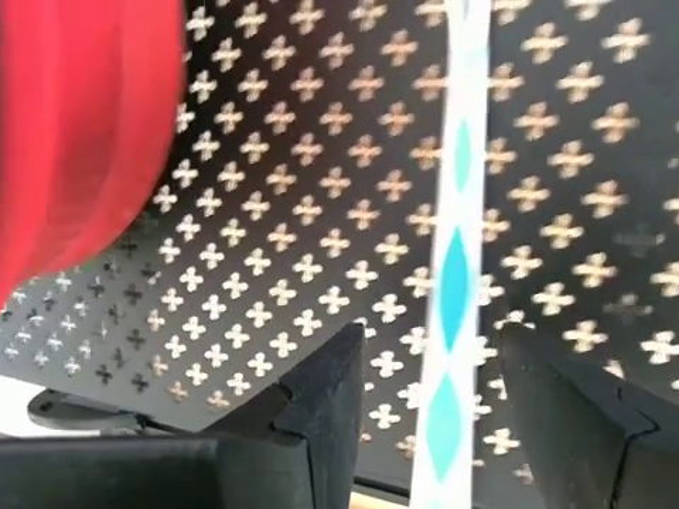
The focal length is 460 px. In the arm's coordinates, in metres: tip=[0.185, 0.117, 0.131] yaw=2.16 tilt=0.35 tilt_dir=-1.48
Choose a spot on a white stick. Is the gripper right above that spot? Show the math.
White stick: at (444, 382)
Going straight down, the gripper lands at: (432, 335)
Error right in the picture ≈ 0.003 m
Error up in the picture ≈ -0.012 m
Picture right, in the arm's axes = (cos(yaw), sin(yaw)) = (cos(2.16), sin(2.16)) = (-0.556, 0.831)
Picture up, in the arm's axes = (-sin(yaw), cos(yaw)) = (-0.831, -0.556)
Move = error right * picture right + error up * picture up = 0.003 * (-0.556, 0.831) + (-0.012) * (-0.831, -0.556) = (0.008, 0.009) m
Goal = tip + move = (0.185, 0.117) + (0.008, 0.009) = (0.193, 0.126) m
Distance to move = sqrt(0.008^2 + 0.009^2) = 0.012 m
Lined up (within 0.02 m)? 0.012 < 0.02, so yes
